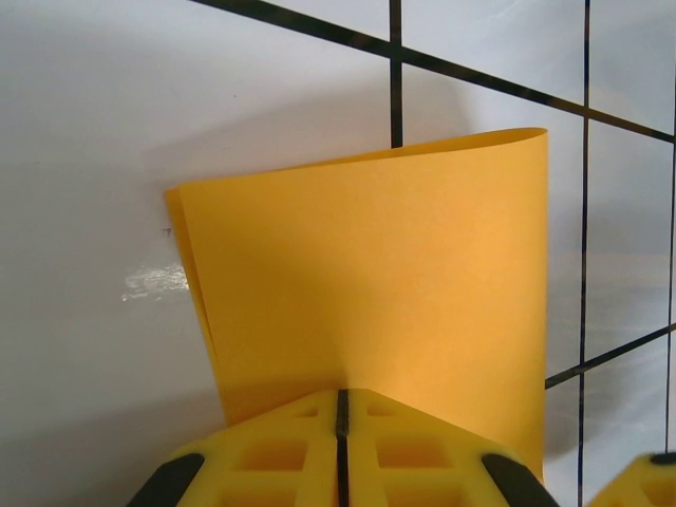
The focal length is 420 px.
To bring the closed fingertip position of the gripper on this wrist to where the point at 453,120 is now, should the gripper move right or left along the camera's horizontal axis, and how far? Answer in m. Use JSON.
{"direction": "right", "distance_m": 0.031}

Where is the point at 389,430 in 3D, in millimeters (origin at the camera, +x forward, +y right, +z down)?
(71, 9, 30)

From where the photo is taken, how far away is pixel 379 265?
0.295 feet

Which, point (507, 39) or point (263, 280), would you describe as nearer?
point (263, 280)

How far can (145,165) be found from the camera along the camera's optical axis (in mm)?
70

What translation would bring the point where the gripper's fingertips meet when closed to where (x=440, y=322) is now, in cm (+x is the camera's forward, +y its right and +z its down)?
(0.6, 2.4, -1.8)

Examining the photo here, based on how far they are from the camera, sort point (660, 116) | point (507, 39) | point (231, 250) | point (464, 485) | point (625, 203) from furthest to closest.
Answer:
point (660, 116) > point (625, 203) > point (507, 39) > point (231, 250) > point (464, 485)

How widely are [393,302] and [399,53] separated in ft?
0.200

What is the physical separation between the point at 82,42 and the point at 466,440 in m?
0.087

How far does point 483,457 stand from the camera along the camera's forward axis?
6.2 cm

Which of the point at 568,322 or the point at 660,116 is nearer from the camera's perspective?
the point at 568,322

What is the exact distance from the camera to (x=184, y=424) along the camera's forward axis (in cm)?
7.6

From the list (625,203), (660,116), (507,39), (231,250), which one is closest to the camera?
(231,250)

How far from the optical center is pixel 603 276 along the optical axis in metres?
0.174

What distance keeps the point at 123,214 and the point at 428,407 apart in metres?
0.081

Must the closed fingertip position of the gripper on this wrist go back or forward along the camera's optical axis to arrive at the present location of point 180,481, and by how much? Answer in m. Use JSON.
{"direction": "back", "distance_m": 0.037}

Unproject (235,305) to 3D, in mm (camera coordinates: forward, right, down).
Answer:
(79, -19, 9)

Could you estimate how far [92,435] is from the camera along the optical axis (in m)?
0.067

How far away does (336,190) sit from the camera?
0.083 m

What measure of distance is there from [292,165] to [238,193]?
0.015 meters

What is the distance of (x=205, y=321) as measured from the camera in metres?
0.077

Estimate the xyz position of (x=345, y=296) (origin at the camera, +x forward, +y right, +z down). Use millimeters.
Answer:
(88, 2, 8)

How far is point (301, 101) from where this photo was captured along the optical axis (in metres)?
0.087

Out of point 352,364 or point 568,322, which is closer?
point 352,364

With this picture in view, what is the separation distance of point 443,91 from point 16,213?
9.9 centimetres

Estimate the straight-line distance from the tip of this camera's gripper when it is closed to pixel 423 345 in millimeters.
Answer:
24
